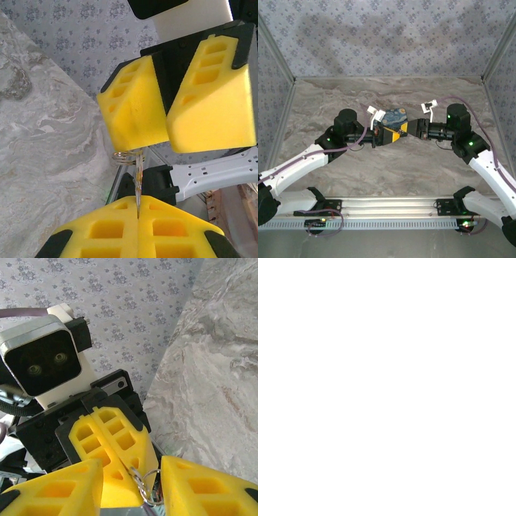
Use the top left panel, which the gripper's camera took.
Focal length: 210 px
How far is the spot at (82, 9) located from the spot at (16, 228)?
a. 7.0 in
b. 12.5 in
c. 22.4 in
c
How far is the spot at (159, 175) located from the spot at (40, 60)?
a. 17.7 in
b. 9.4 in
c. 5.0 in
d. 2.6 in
a
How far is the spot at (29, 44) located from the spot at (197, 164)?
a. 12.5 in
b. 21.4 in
b
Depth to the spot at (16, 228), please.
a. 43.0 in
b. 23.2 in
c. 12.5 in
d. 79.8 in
c
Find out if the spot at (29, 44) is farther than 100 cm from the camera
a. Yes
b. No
b
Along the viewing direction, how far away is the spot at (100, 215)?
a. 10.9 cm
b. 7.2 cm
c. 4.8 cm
b
